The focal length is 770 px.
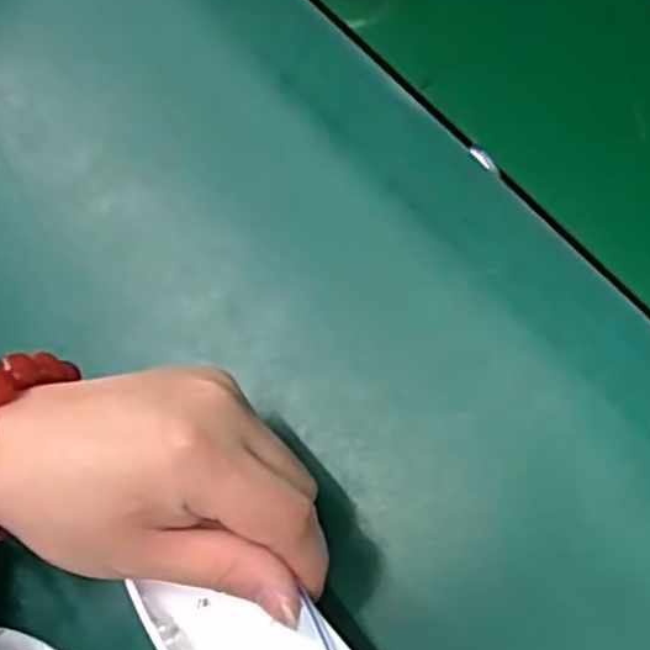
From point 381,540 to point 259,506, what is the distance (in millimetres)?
75

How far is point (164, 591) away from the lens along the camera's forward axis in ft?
0.943

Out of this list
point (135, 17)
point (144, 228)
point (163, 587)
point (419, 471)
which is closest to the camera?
point (163, 587)

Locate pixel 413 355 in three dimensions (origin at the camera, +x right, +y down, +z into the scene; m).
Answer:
(0.041, 0.015, 0.345)

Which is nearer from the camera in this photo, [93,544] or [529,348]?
[93,544]

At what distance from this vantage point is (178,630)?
0.914ft

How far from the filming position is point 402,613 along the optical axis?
29.6cm

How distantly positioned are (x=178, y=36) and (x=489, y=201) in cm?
20.4

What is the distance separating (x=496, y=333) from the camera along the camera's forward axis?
0.336m

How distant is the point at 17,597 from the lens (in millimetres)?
346

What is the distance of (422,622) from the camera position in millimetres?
293

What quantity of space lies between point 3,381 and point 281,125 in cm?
19.5

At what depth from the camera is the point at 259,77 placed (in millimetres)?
430

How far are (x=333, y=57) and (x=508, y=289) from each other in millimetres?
154

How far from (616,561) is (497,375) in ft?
0.310

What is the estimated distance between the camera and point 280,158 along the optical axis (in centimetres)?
41.5

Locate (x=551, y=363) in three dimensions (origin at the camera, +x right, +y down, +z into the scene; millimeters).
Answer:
(98, 17, 320)

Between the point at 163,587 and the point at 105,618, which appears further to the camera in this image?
the point at 105,618

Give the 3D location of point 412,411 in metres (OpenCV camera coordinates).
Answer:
(0.039, 0.039, 0.334)

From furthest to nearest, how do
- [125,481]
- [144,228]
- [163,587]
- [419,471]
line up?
[144,228], [419,471], [163,587], [125,481]

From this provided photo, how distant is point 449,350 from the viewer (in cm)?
34.0

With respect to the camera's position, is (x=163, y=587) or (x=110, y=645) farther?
(x=110, y=645)

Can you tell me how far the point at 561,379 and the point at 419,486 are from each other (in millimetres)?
76
